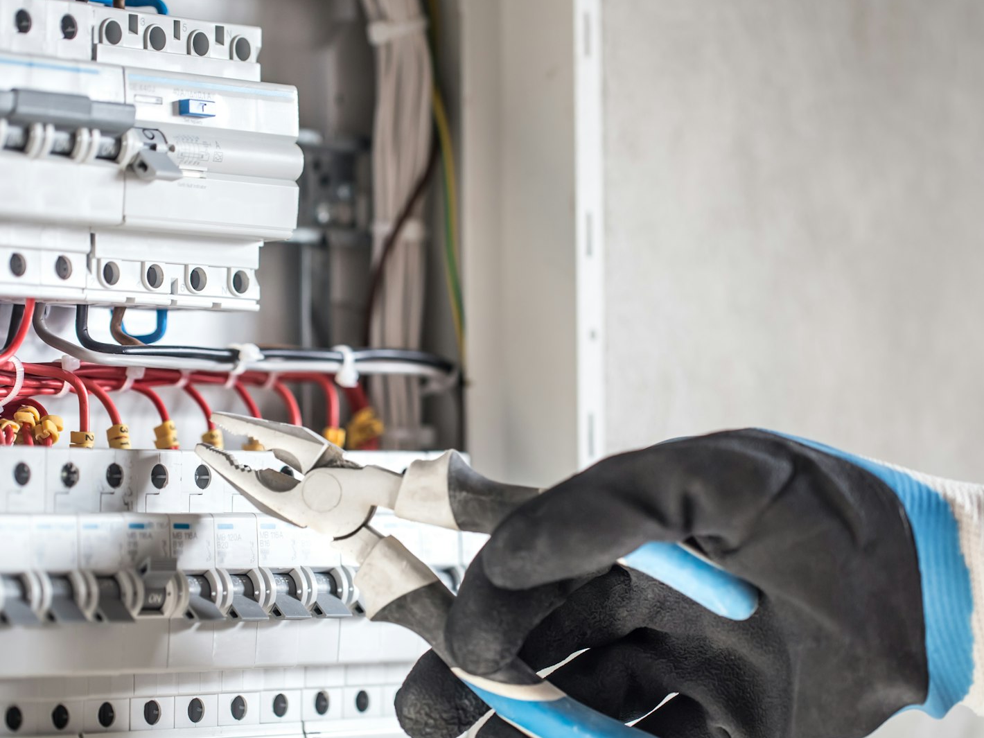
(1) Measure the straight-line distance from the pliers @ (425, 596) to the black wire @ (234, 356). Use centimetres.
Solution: 16.9
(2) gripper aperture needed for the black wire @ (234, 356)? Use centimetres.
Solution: 0.3
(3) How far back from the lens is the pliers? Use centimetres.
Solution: 59.3
